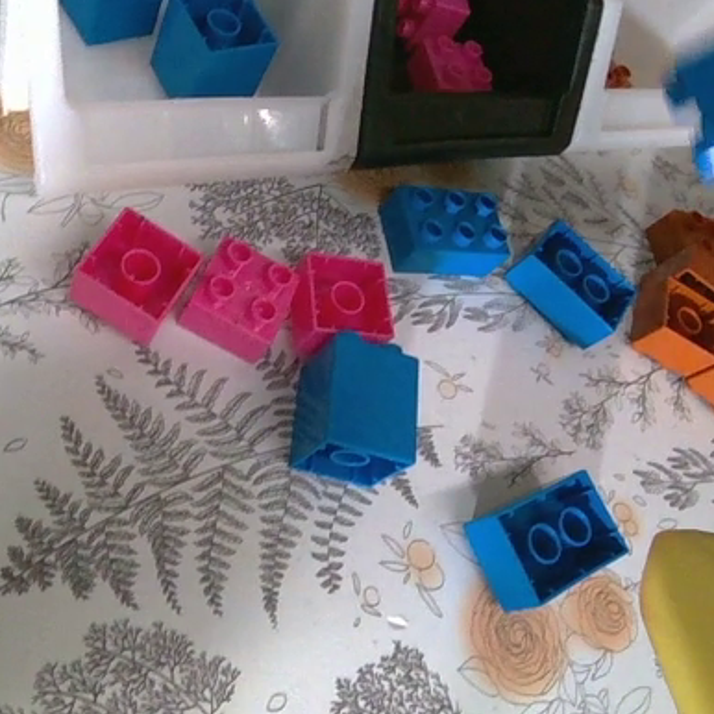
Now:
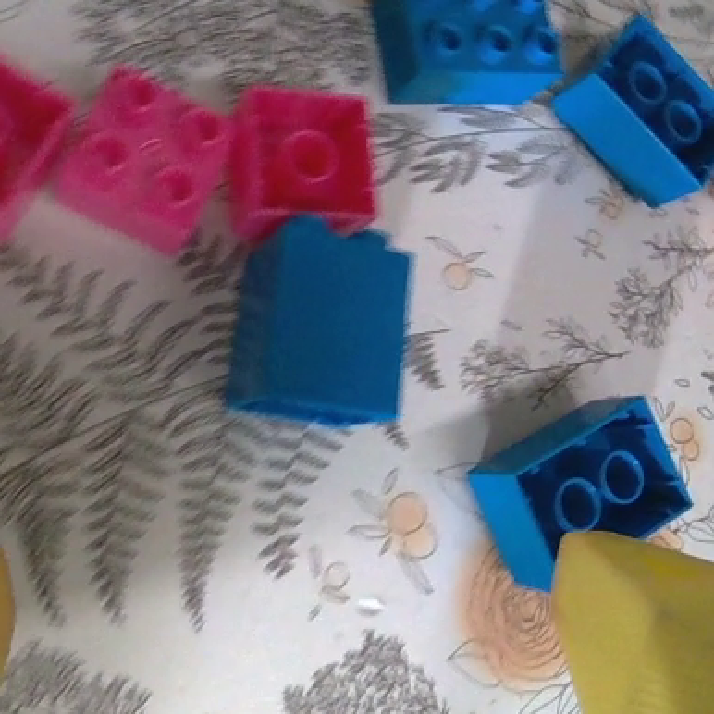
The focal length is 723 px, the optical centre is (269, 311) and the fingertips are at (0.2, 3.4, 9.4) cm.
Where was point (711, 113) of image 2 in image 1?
[616, 284]
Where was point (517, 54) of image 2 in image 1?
[478, 241]
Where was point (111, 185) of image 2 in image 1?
[223, 309]
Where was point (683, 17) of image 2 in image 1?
[594, 225]
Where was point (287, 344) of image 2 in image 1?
[340, 410]
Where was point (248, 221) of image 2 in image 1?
[307, 337]
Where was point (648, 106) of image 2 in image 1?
[571, 277]
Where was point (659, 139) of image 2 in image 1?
[581, 299]
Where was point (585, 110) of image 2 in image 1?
[528, 279]
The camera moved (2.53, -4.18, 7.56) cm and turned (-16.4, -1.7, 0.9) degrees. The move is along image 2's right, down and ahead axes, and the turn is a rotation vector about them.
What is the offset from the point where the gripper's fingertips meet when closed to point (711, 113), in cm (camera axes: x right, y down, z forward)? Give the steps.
Match in image 1: (616, 284)
Lens distortion: small
Without the rotation = (616, 284) rotated by (16.4, 1.7, -0.9) degrees = (661, 60)
Parallax in y = 60 - 113 = -53 px
Pixels from centre = 60 - 311 = -251 px
Depth = (focal length * move down - pixels from centre * move ahead) / parallax = (723 * (-4.18) - (-251) * 7.56) / (-53) = (-3022.14 - (-1897.56)) / (-53) = -1124.58 / (-53) = 21.2 cm
Right of the camera ≈ 13.2 cm
Down from the camera ≈ -5.9 cm
Offset = (right, down, depth) - fingertips = (13.2, -5.9, 21.2) - (0.2, 3.4, 9.4) = (13.0, -9.3, 11.8) cm
Between the fingers? no
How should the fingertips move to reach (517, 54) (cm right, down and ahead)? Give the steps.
Match in image 1: (478, 241)
Lens distortion: small
Without the rotation = (478, 241) rotated by (16.4, 1.7, -0.9) degrees = (515, 14)
Parallax in y = 14 - 54 = -40 px
Pixels from centre = 14 - 311 = -297 px
Depth = (focal length * move down - pixels from centre * move ahead) / parallax = (723 * (-4.18) - (-297) * 7.56) / (-40) = (-3022.14 - (-2245.32)) / (-40) = -776.82 / (-40) = 19.4 cm
Right of the camera = (x - centre x) * depth / focal length = (517 - 269) * 19.4 / 723 = 6.7 cm
Down from the camera = (y - centre y) * depth / focal length = (54 - 311) * 19.4 / 723 = -6.9 cm
Offset = (right, down, depth) - fingertips = (6.7, -6.9, 19.4) - (0.2, 3.4, 9.4) = (6.5, -10.3, 10.0) cm
Between the fingers? no
